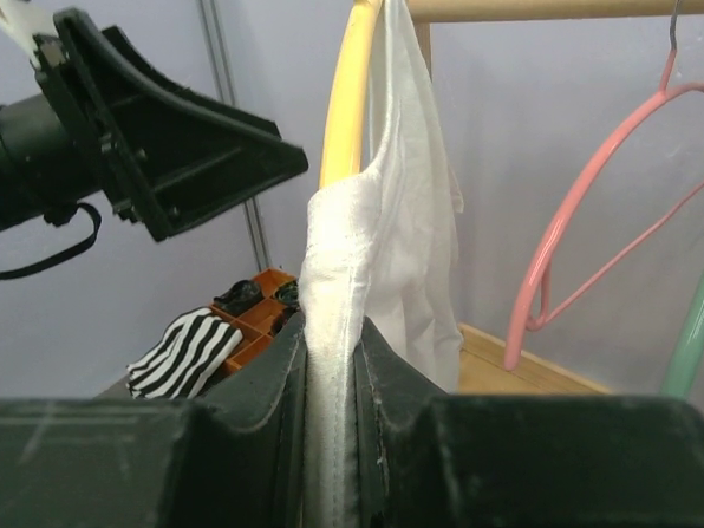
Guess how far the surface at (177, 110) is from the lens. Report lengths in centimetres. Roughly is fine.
21 centimetres
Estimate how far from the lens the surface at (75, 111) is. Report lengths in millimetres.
208 millimetres
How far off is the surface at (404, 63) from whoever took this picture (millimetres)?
208 millimetres
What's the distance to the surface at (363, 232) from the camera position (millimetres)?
125 millimetres
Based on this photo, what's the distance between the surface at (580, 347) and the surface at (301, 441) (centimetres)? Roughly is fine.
75 centimetres
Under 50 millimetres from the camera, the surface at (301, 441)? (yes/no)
no
